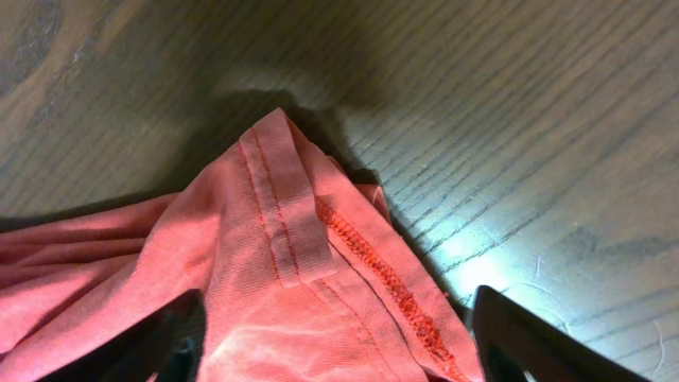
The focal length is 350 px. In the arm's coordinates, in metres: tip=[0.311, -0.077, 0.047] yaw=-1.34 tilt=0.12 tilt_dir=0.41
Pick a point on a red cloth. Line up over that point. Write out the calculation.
Red cloth: at (272, 237)
Where the gripper would land: (338, 249)
Gap right in the picture ~ -0.021 m
Gap up in the picture ~ 0.014 m
Picture right, in the arm's axes = (cos(yaw), sin(yaw)) = (cos(-1.34), sin(-1.34)) = (0.229, -0.973)
Picture up, in the arm's axes = (-sin(yaw), cos(yaw)) = (0.973, 0.229)
Move = gap right * picture right + gap up * picture up = -0.021 * (0.229, -0.973) + 0.014 * (0.973, 0.229) = (0.009, 0.024) m
Target = tip + move = (0.311, -0.077) + (0.009, 0.024) = (0.320, -0.053) m
Length of the move = sqrt(0.009**2 + 0.024**2) = 0.026 m
Lined up before the move (within 0.02 m)? 0.026 >= 0.02, so no
